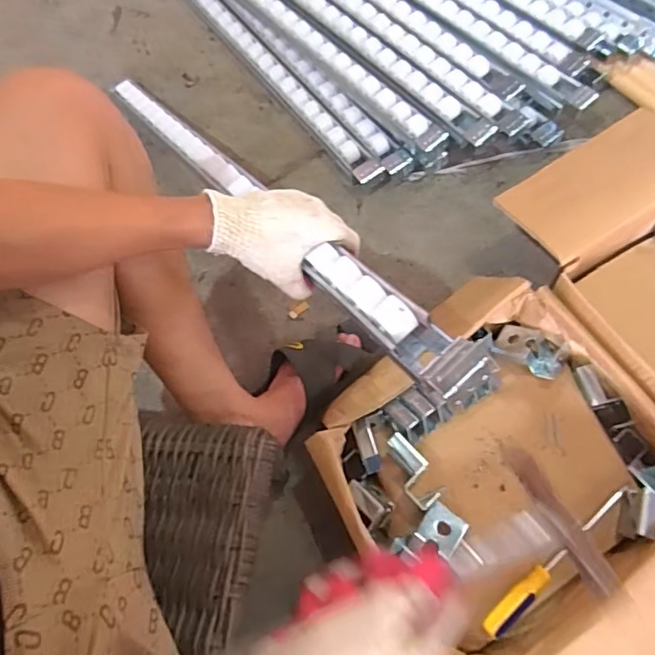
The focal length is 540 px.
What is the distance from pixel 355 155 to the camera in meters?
0.844

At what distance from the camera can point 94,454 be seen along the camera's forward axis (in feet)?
1.506

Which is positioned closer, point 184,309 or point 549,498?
point 549,498

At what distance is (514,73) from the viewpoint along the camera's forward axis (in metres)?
0.826

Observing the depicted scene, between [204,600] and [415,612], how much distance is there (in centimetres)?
22.3

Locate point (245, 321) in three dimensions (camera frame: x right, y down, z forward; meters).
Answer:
(-0.117, -0.010, 0.796)

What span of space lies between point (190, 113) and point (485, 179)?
1.731ft

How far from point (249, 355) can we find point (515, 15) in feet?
2.326

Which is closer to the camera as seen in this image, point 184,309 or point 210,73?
point 184,309

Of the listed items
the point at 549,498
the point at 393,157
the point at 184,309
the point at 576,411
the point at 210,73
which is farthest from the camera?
the point at 210,73

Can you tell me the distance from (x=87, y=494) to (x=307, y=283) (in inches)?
10.02

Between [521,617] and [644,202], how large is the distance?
0.504 meters

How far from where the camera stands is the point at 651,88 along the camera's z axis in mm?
867

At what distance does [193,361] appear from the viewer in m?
0.596

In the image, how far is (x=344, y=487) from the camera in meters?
0.584

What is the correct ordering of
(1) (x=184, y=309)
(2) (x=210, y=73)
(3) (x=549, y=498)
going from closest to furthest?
(3) (x=549, y=498)
(1) (x=184, y=309)
(2) (x=210, y=73)

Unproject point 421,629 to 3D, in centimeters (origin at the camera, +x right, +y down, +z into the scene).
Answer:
(5.7, 18.0, 33.7)

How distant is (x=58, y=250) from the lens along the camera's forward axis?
43.0 centimetres

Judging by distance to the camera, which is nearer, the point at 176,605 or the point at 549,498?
the point at 549,498

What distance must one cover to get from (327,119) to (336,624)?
744 millimetres

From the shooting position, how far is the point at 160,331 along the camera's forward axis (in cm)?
57.1

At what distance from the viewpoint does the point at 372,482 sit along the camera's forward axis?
2.105ft

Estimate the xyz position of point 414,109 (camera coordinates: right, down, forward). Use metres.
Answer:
(0.134, -0.335, 0.800)
